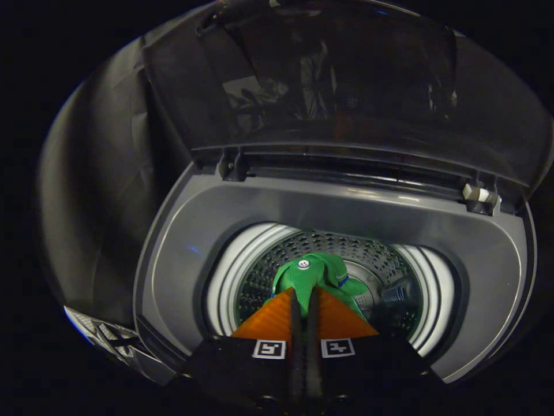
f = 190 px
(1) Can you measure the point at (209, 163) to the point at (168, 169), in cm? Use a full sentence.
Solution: Going straight from the point at (209, 163) to the point at (168, 169) covers 42.8 cm.
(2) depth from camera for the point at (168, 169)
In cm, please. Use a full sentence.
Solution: The depth of the point at (168, 169) is 54.1 cm.
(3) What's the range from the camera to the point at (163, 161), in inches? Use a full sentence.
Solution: The camera is separated from the point at (163, 161) by 20.3 in.
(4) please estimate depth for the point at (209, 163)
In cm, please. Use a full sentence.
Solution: The estimated depth of the point at (209, 163) from the camera is 23.2 cm.
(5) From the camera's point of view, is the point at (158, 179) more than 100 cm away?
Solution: no
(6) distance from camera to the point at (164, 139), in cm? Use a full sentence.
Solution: Seen from the camera, the point at (164, 139) lies at a depth of 48.6 cm.
